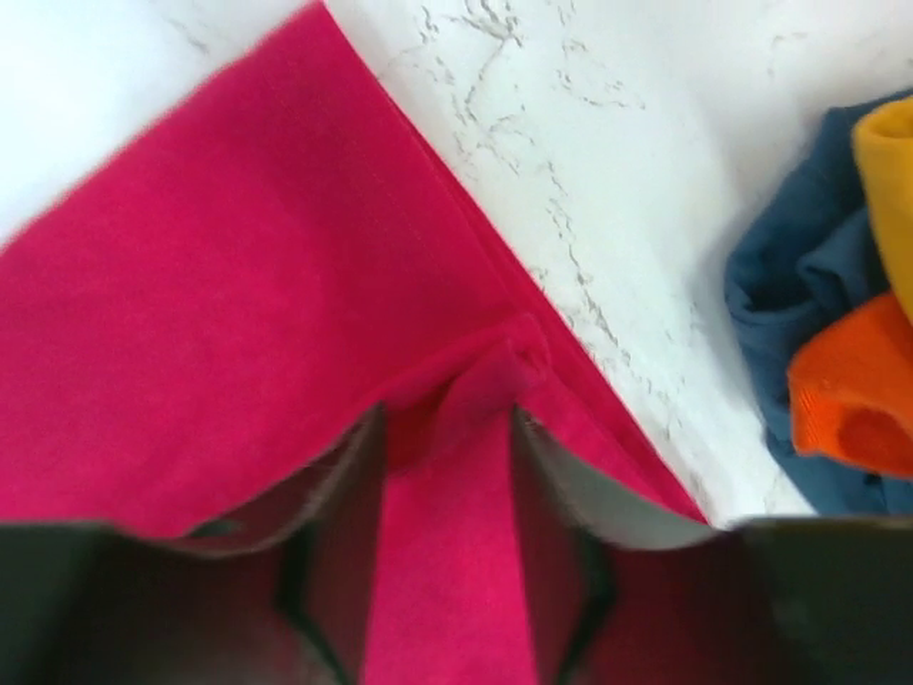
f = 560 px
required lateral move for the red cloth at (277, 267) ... left
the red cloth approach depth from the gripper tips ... 4 centimeters
